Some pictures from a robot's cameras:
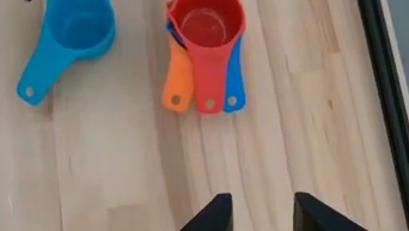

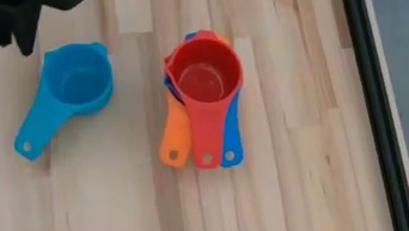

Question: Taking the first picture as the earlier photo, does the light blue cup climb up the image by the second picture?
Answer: no

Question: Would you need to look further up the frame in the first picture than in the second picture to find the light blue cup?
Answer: yes

